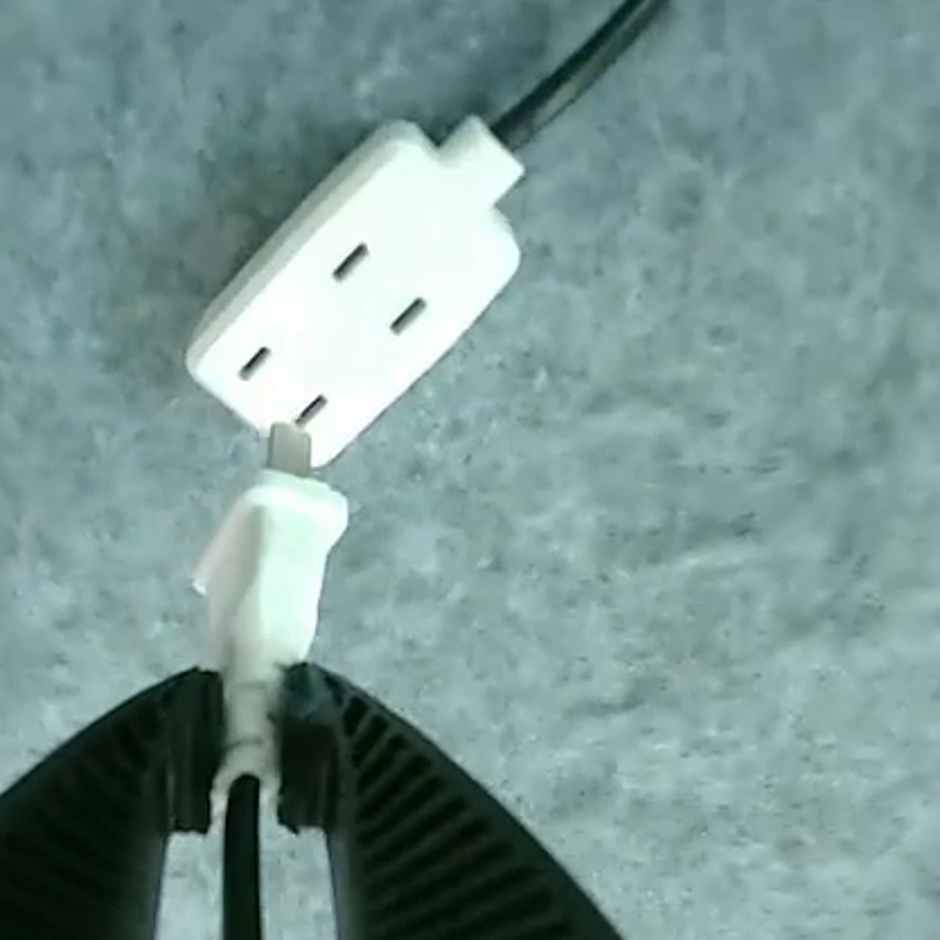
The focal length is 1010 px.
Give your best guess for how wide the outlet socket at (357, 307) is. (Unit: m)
About 0.031 m
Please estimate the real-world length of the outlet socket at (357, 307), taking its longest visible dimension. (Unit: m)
About 0.056 m
